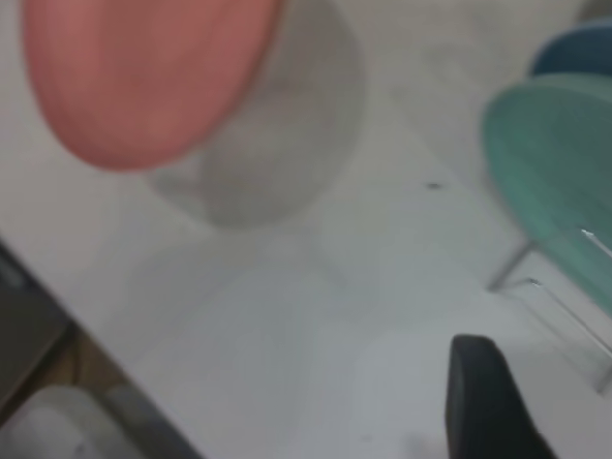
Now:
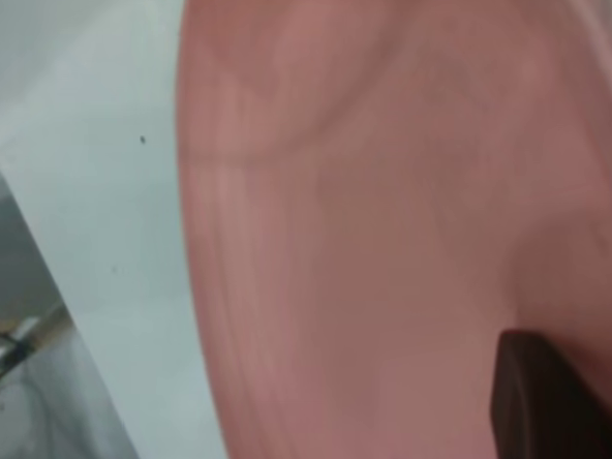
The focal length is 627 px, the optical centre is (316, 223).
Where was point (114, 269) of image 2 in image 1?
[98, 270]
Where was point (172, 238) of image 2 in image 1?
[139, 237]
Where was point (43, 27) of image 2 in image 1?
[9, 117]
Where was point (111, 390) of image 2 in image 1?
[112, 354]
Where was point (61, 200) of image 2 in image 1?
[46, 233]
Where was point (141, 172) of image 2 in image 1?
[106, 198]
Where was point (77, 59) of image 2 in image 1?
[40, 133]
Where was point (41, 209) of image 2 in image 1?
[31, 243]
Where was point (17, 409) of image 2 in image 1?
out of view
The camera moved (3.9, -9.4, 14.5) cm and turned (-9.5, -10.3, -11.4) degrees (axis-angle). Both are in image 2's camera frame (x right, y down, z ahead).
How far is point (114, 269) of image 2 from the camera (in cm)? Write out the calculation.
Same point in image 1: (98, 270)
Lens distortion: small
Without the rotation = (98, 270) rotated by (9.5, 10.3, 11.4) degrees = (222, 135)
Shift in y = 135 - 269 = -134 px
Pixels from centre = 135 - 223 = -88 px
Depth = (focal length * move down - pixels from centre * move ahead) / shift = (627 * (-9.4) - (-88) * 14.5) / (-134) = (-5893.8 - (-1276)) / (-134) = -4617.8 / (-134) = 34.5 cm
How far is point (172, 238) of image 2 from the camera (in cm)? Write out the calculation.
Same point in image 1: (139, 237)
Lens distortion: small
Without the rotation = (139, 237) rotated by (9.5, 10.3, 11.4) degrees = (265, 110)
Shift in y = 110 - 238 = -128 px
Pixels from centre = 110 - 223 = -113 px
Depth = (focal length * move down - pixels from centre * move ahead) / shift = (627 * (-9.4) - (-113) * 14.5) / (-128) = (-5893.8 - (-1638.5)) / (-128) = -4255.3 / (-128) = 33.2 cm
